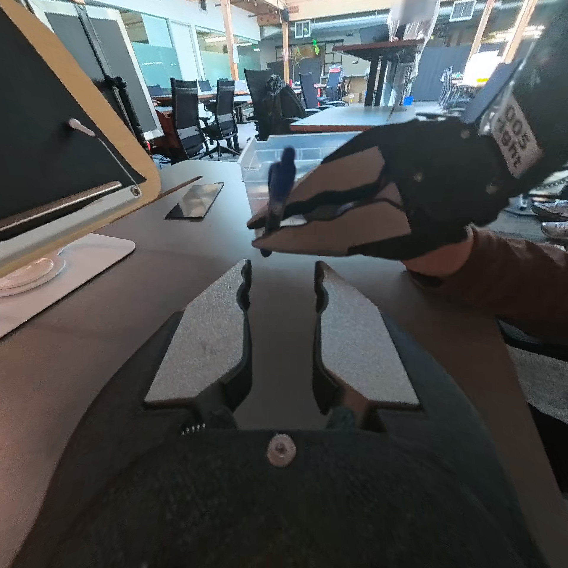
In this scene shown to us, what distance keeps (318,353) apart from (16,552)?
20.1 centimetres

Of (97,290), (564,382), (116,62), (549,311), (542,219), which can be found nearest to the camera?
(549,311)

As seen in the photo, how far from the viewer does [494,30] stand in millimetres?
4635

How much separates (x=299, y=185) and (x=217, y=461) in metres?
0.152

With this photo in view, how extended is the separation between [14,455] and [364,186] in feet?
0.969

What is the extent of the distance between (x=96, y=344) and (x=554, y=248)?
1.506 ft

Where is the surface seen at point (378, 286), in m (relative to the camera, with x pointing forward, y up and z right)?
(0.279, -0.003, 0.111)

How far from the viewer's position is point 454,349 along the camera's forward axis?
0.211 m

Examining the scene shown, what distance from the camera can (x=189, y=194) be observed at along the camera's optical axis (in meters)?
0.535

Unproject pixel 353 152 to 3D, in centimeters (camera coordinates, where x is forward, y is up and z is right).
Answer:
(16.0, 8.8, 4.7)

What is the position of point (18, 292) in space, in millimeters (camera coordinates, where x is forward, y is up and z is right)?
(280, -10, -312)

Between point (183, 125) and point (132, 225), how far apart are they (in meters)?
2.584

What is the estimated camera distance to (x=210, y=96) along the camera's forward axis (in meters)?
3.117

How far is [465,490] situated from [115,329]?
28.5cm

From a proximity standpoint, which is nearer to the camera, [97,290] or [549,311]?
[549,311]

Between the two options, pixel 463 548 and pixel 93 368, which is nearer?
pixel 463 548

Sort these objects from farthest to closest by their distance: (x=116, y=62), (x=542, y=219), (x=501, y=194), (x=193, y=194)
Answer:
(x=542, y=219)
(x=116, y=62)
(x=193, y=194)
(x=501, y=194)

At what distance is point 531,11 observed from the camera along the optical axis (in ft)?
13.851

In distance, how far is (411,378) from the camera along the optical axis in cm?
6.8

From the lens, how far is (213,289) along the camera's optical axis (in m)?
0.105

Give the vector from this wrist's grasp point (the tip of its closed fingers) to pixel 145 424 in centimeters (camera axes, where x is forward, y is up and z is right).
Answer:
(-9.5, -4.9, -3.3)

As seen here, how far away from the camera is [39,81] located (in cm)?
25.3

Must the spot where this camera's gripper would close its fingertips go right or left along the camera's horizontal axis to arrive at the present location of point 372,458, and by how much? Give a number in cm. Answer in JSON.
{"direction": "right", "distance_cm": 1.8}

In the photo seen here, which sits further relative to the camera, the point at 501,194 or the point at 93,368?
the point at 93,368

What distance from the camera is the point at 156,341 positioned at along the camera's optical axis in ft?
0.261

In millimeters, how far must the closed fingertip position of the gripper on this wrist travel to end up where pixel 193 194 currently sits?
470

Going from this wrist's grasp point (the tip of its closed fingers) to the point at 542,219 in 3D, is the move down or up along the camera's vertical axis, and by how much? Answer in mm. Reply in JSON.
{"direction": "up", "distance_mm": 517}
